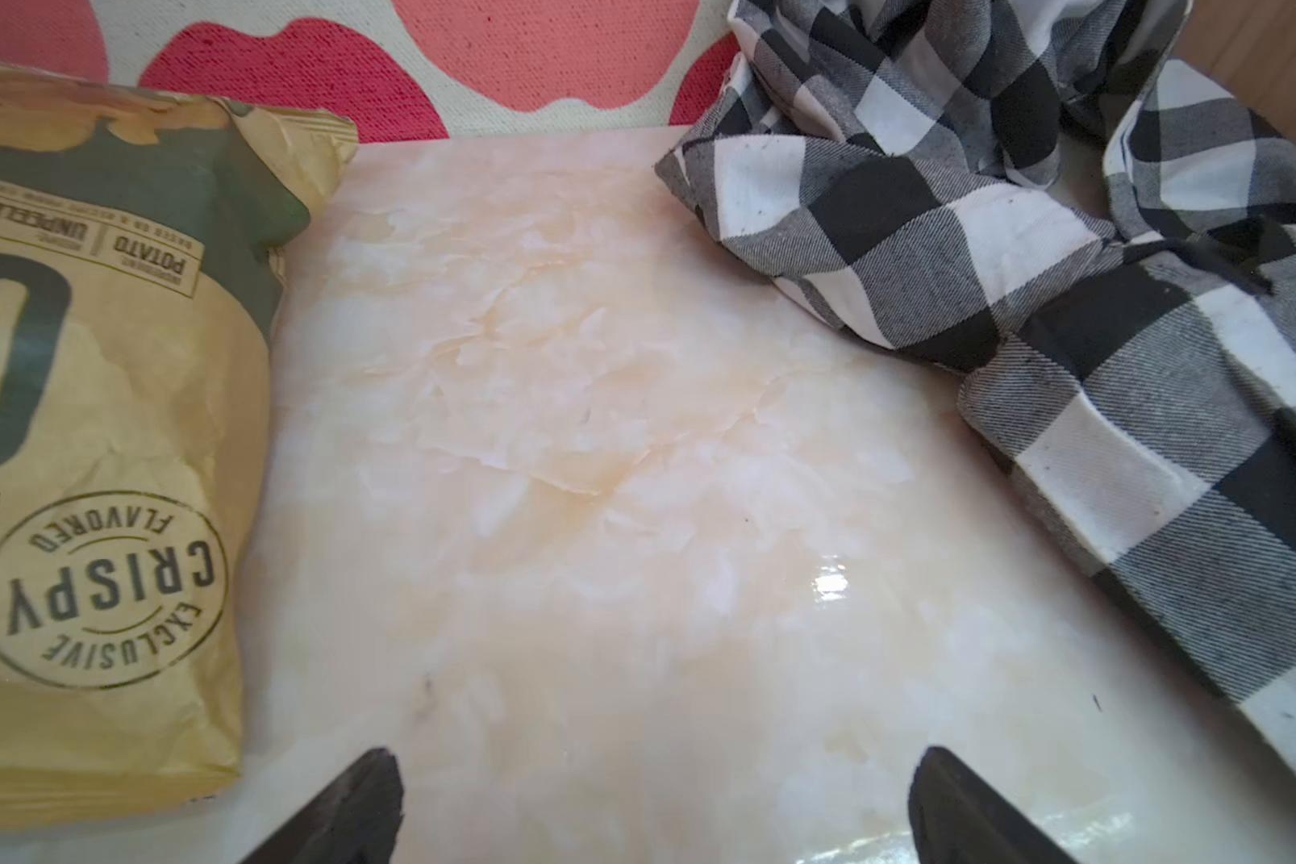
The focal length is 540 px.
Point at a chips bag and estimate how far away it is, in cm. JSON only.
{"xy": [64, 459], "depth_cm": 13.2}
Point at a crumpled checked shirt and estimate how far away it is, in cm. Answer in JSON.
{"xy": [1068, 284], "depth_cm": 17.5}
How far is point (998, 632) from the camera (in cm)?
17.1
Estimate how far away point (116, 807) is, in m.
0.13
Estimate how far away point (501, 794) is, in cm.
14.2
